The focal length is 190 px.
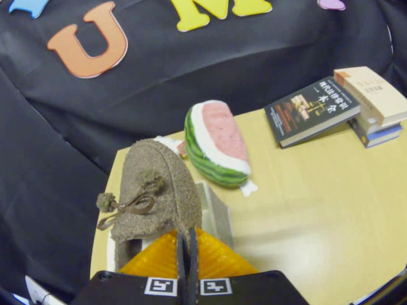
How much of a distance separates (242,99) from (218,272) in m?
0.731

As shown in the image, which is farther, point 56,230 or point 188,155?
point 56,230

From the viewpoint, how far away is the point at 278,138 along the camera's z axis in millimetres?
479

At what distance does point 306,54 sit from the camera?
54.9 cm

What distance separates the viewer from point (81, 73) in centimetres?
55.8

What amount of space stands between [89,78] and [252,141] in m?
0.678

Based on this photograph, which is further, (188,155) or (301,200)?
(188,155)

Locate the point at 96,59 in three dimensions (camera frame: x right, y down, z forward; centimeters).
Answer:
(-40.5, -40.5, 53.0)

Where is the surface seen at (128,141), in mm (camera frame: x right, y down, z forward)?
(-362, -61, 850)

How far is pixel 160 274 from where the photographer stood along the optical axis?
0.075 m

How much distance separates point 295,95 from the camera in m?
0.512

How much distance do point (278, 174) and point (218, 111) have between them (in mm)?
252

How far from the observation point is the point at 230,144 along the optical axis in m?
0.427

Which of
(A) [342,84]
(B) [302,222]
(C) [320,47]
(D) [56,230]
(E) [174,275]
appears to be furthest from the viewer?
(D) [56,230]

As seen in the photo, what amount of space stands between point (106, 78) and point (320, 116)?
2.468ft

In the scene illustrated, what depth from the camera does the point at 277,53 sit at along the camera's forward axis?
0.559m

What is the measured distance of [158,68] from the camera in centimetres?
59.9

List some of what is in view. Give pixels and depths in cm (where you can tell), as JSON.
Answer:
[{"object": "little pom-pom bow", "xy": [132, 202]}, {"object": "dark book", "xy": [310, 110], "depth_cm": 44.5}, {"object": "table", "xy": [338, 213], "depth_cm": 30.4}, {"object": "watermelon-slice toy", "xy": [218, 145], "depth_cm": 42.2}]
